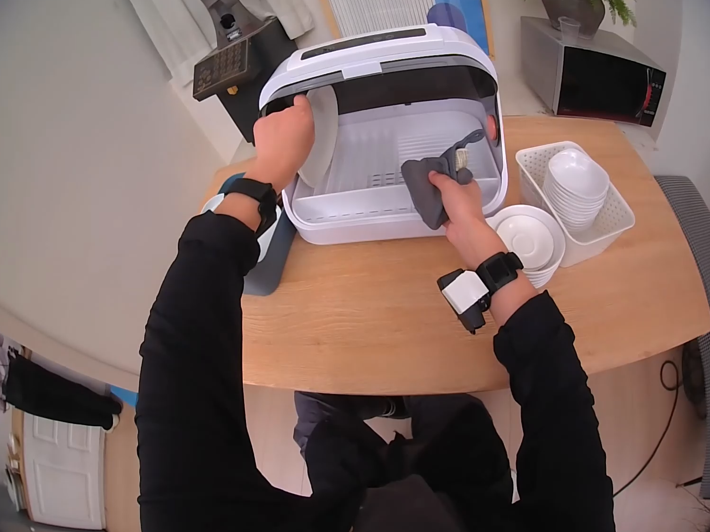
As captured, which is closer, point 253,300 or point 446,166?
point 446,166

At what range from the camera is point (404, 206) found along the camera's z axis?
0.48m

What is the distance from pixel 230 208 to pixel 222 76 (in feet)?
2.15

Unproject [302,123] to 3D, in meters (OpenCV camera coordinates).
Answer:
(-0.066, -0.177, 0.326)

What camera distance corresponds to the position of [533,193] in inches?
15.47

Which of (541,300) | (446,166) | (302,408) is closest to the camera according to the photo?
(541,300)

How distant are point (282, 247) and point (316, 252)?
0.07 meters

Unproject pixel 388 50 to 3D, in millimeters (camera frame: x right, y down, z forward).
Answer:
(44, -283, 304)

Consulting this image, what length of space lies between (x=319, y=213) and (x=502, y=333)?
36.7cm

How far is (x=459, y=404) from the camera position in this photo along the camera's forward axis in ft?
1.89

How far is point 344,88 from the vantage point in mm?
496

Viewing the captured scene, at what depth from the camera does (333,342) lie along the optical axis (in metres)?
0.43

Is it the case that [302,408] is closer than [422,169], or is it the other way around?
[422,169]

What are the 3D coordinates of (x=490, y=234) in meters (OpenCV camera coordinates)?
(0.152, -0.035, 0.301)

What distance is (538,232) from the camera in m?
0.34

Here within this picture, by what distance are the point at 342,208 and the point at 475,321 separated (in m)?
0.31

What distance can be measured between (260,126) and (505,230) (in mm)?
354

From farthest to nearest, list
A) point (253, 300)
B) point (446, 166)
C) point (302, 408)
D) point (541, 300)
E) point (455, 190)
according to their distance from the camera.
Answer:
point (302, 408) → point (253, 300) → point (446, 166) → point (455, 190) → point (541, 300)

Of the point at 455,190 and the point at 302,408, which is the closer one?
the point at 455,190

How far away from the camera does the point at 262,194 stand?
0.29 m

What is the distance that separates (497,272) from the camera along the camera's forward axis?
0.28 meters

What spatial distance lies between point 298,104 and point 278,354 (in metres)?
0.38

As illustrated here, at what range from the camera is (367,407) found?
814mm
